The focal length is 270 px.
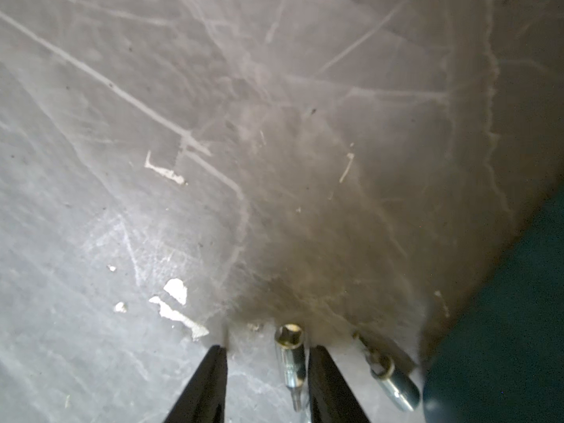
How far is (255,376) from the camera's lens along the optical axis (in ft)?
0.348

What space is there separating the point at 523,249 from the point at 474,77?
53mm

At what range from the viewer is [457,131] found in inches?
3.38

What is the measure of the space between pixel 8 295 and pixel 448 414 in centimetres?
15.2

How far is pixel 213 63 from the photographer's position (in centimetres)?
7.4

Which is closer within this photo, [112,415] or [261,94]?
[261,94]

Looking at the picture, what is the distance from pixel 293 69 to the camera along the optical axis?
0.250 feet

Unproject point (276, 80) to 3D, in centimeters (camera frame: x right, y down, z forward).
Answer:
(-0.2, -3.5, 7.7)

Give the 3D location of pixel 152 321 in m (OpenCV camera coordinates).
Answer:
(-0.048, 0.038, 0.095)

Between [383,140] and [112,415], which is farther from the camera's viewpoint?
[112,415]

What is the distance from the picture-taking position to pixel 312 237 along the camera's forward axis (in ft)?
0.301

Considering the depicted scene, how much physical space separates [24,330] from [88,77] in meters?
0.089

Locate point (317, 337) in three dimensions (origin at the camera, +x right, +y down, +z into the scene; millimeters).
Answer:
(13, 45, 103)

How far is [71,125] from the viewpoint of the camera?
7.4 cm

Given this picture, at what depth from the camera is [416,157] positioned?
87 mm

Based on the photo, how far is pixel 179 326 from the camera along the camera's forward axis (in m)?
0.097

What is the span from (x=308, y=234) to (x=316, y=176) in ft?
0.061

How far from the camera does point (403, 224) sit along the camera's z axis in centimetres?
9.3

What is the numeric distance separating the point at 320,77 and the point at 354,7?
18 millimetres

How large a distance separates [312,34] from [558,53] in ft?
0.235

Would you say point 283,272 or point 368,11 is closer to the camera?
point 368,11
